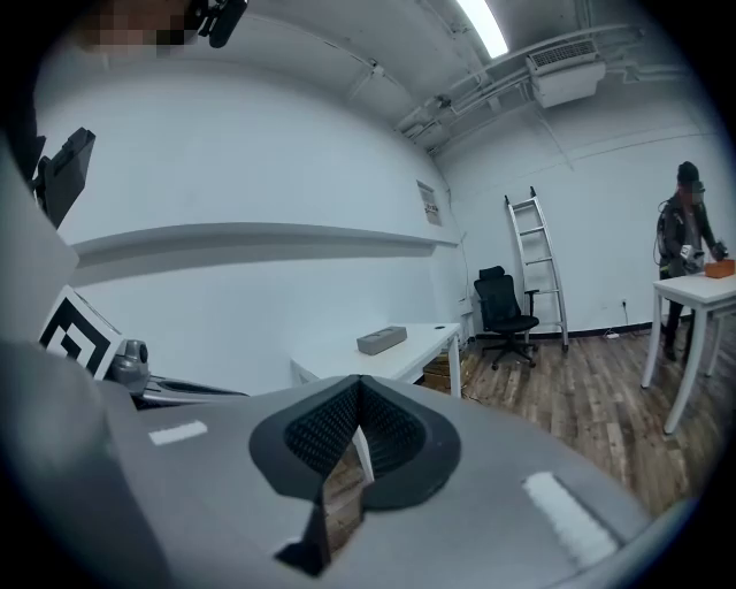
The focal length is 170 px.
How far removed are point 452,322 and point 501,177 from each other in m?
2.224

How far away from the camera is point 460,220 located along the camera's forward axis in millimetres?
2432

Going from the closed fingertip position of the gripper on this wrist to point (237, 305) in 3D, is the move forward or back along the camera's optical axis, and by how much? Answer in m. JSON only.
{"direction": "forward", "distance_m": 0.687}

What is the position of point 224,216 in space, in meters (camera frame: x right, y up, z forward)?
(-0.666, 0.352, 0.658)

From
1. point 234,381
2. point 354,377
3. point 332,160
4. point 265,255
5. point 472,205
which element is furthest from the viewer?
point 472,205

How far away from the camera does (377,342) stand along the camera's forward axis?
2.610 feet

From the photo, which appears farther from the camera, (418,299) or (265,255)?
(418,299)

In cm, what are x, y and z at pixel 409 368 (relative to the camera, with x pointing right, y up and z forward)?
(17.1, -29.4, 60.9)

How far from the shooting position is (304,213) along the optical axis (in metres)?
0.936

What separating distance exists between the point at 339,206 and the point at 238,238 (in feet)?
2.198

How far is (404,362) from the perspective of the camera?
63.0cm

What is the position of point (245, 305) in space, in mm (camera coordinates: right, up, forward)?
(-636, -79, 820)

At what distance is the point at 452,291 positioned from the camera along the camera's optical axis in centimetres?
226.6

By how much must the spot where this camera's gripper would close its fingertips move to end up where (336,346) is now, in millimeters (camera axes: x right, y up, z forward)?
(-164, -287, 907)

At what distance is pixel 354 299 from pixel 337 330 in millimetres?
268

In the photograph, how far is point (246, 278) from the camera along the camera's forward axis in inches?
33.12

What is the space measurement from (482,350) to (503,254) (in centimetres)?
136.7

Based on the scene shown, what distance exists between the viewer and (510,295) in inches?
75.26

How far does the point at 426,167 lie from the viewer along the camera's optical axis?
221.3 cm

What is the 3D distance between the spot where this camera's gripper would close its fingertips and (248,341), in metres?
0.950

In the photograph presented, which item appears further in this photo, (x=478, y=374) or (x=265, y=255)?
(x=478, y=374)

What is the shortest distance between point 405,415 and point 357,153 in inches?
70.20

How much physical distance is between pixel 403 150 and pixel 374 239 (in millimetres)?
1473

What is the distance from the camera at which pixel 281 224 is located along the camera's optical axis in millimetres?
861

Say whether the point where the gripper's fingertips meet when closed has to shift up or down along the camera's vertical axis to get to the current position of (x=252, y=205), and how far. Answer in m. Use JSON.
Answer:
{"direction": "up", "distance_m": 0.492}

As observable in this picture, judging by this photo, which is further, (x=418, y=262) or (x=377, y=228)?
(x=418, y=262)

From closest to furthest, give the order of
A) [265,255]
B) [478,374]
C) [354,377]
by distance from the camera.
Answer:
[354,377]
[265,255]
[478,374]
